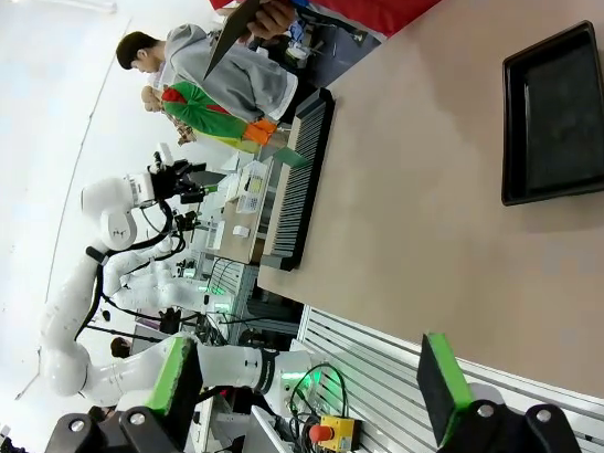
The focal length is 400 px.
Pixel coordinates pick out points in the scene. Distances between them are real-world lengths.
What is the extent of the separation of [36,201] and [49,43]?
2.218 metres

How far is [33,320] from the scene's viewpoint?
4432 millimetres

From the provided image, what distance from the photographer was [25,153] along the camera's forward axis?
432.9 cm

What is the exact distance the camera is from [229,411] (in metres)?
2.620

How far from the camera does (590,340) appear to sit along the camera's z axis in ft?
0.923

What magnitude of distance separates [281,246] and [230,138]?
10.816 ft

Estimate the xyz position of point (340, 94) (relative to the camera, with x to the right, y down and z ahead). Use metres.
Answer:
(0.100, -0.340, 0.983)

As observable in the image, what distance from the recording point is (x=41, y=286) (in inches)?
176.91

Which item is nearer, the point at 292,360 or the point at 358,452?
the point at 358,452

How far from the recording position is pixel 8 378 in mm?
3868

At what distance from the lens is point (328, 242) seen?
2.791ft

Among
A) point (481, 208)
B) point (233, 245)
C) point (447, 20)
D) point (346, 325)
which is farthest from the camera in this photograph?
point (233, 245)

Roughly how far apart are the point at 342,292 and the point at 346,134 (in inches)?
14.75

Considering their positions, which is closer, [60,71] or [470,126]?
[470,126]

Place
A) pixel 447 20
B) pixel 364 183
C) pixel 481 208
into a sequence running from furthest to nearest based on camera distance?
pixel 364 183 → pixel 447 20 → pixel 481 208

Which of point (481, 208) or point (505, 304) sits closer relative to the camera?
point (505, 304)

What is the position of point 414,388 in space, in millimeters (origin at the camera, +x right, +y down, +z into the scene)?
(214, 305, 690)

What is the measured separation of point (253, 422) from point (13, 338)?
16.263ft

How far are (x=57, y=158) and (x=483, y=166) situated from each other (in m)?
5.412

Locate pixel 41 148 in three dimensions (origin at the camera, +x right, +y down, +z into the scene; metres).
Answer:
(-3.455, -1.045, 4.423)

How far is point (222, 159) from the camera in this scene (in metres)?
5.611

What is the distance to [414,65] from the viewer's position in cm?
68.1

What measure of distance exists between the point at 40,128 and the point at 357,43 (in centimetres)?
414.6
